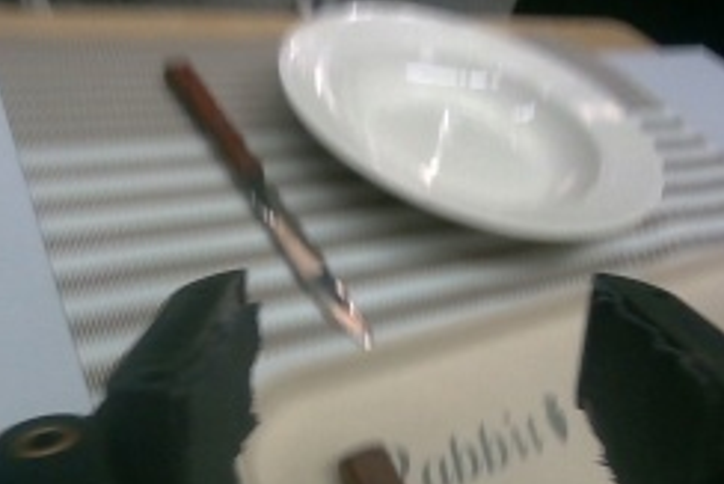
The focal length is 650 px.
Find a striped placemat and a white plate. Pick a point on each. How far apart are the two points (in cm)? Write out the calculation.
Striped placemat: pixel (146, 224), depth ≈ 27.1 cm
White plate: pixel (452, 114), depth ≈ 38.9 cm
Offset across the image ≈ 16.6 cm
Depth offset = 38.9 - 27.1 = 11.8 cm
Straight-line distance = √(offset across the image² + depth offset²) = √(16.6² + 11.8²) = 20.4 cm
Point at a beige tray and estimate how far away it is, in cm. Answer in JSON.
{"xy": [452, 396], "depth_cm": 24.3}
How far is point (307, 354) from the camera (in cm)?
24.4
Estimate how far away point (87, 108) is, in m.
0.317
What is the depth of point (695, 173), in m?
0.432
